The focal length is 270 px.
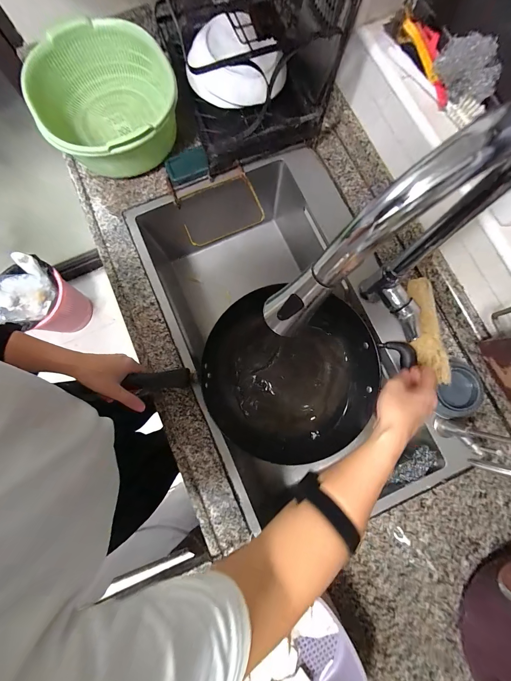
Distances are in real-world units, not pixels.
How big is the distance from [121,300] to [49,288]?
889 millimetres

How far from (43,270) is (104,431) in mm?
1124

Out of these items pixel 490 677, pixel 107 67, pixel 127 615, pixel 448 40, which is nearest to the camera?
pixel 127 615

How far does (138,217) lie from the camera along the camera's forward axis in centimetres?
59.6

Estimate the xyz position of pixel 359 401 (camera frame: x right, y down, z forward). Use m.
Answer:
(0.211, 0.125, 0.552)

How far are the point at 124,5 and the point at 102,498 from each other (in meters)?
0.975

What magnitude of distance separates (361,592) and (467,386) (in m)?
0.407

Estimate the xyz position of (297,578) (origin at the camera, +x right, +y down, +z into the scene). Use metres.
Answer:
(0.038, 0.218, 0.248)

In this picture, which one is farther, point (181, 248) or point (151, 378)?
point (181, 248)

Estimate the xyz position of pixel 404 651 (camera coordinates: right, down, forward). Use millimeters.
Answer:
(247, 516, 450)

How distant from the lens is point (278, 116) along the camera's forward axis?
518 millimetres

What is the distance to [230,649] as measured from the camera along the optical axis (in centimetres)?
19.3

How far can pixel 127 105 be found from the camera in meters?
0.602

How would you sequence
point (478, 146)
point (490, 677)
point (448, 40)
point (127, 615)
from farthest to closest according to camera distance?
point (448, 40) → point (490, 677) → point (127, 615) → point (478, 146)

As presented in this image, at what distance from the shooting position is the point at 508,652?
37.8 centimetres

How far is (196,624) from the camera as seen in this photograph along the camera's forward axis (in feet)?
0.622

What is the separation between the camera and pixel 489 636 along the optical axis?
398mm

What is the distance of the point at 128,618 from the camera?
0.586 feet

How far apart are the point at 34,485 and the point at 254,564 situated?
20.9 centimetres

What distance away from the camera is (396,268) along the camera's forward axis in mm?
438

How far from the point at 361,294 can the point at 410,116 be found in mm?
323

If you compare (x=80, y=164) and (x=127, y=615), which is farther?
(x=80, y=164)

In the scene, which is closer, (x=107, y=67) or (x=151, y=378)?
(x=151, y=378)
